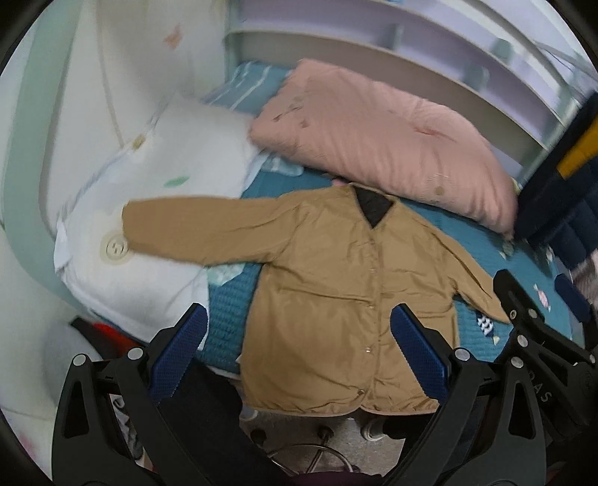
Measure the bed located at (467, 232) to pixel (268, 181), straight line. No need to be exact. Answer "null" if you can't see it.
Approximately 721 mm

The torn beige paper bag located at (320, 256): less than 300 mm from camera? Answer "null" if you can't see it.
null

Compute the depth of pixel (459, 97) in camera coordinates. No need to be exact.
Approximately 787 mm

